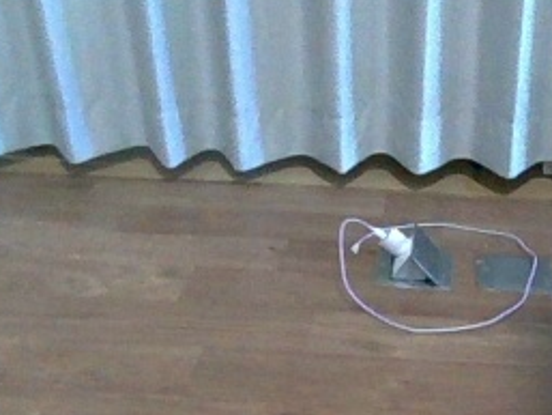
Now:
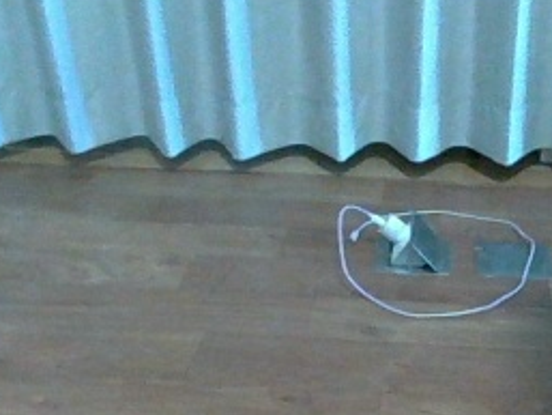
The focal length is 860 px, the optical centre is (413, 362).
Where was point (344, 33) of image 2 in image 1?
[346, 44]
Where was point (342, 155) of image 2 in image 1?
[343, 167]
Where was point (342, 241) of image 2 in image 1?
[343, 254]
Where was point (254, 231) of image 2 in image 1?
[254, 242]
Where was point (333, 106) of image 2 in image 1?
[335, 117]
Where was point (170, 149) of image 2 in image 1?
[171, 159]
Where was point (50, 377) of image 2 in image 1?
[46, 391]
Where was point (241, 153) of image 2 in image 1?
[242, 164]
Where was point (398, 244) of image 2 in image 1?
[399, 257]
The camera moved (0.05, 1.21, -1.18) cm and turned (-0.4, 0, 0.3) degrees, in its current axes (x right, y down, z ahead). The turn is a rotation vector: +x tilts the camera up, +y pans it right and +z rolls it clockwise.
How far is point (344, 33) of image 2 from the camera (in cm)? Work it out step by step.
In image 1: (346, 44)
Lens distortion: small
Corrected for the turn = (346, 44) rotated by (0.4, 0, -0.3) degrees = (344, 38)
Disparity in y = 38 - 33 = 5 px, too small to triangulate
Depth by eye: about 145.5 cm
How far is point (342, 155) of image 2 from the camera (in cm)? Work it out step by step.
In image 1: (343, 167)
Lens distortion: small
Corrected for the turn = (343, 167) rotated by (0.4, 0, -0.3) degrees = (342, 161)
Disparity in y = 161 - 155 = 6 px, too small to triangulate
Depth by eye: about 158.8 cm
